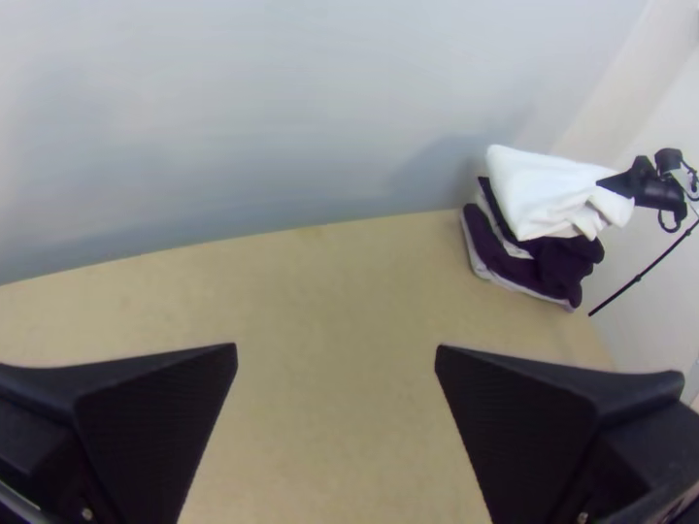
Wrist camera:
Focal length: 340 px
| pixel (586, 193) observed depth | 48.0 cm |
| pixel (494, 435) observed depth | 7.1 cm |
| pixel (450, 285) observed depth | 56.2 cm |
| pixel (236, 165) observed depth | 51.1 cm |
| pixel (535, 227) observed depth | 51.7 cm |
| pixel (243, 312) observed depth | 40.1 cm |
